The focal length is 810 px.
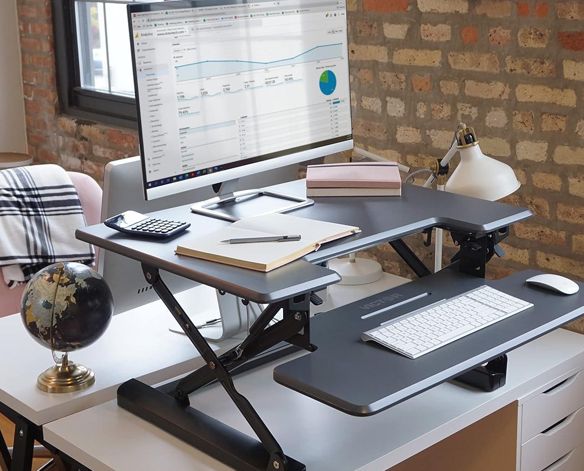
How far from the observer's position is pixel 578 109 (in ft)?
6.49

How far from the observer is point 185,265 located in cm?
141

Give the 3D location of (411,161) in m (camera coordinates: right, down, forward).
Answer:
(0.35, -0.22, 2.38)

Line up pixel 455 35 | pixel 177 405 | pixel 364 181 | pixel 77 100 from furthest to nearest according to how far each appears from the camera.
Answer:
1. pixel 77 100
2. pixel 455 35
3. pixel 364 181
4. pixel 177 405

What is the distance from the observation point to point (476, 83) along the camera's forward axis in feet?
7.11

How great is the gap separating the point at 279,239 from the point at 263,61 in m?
0.44

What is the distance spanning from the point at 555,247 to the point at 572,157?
0.24 m

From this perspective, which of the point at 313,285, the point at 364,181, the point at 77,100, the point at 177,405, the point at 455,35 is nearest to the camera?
the point at 313,285

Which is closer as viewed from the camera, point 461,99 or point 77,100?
point 461,99

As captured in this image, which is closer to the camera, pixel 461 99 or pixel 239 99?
pixel 239 99

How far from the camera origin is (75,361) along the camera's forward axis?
178 cm

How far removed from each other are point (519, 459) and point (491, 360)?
11.7 inches

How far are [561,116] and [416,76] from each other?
459mm

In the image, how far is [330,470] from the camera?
138 cm

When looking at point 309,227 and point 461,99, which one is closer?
point 309,227

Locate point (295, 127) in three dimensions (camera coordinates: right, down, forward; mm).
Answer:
(8, -246, 1843)

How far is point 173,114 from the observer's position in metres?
1.58

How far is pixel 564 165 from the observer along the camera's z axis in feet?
6.69

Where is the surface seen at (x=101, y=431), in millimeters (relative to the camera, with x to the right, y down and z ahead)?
(-355, 365, 1521)

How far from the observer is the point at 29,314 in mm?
1614

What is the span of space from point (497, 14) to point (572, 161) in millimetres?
424

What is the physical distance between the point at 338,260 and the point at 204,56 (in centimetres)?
96

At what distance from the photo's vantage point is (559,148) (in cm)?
204
